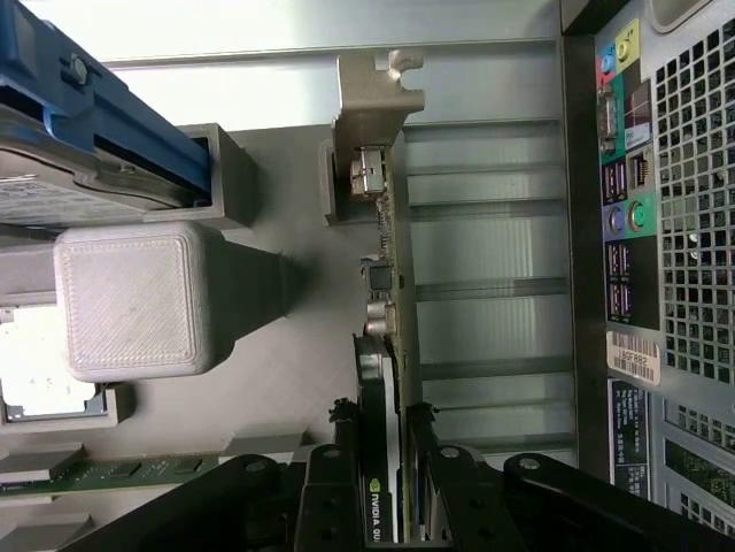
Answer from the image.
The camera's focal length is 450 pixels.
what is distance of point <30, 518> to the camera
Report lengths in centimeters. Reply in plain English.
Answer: Somewhere near 22.1 centimetres.
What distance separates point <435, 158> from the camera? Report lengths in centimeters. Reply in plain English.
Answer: 22.8 centimetres from the camera.
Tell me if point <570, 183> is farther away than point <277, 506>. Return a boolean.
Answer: True
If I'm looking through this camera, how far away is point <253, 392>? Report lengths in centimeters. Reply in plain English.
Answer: It's 22.4 centimetres away.
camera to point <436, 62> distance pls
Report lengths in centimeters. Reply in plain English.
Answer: 22.5 centimetres or so.
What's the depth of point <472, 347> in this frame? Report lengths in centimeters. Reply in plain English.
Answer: The depth is 23.0 centimetres.
